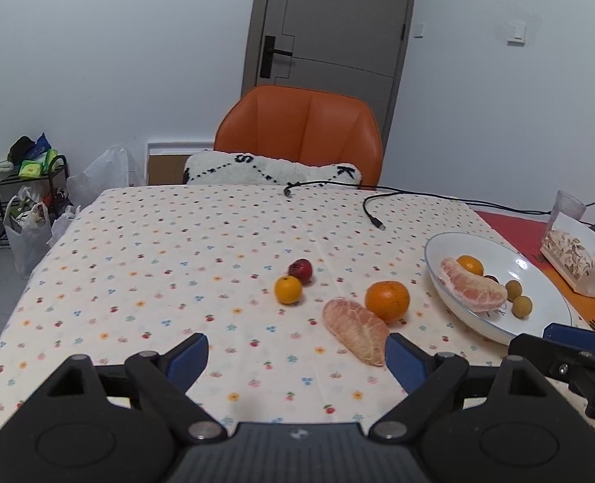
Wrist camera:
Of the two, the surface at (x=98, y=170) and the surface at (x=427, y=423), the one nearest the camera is the surface at (x=427, y=423).
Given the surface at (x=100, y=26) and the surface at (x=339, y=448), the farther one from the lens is the surface at (x=100, y=26).
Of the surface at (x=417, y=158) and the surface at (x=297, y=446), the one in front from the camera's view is the surface at (x=297, y=446).
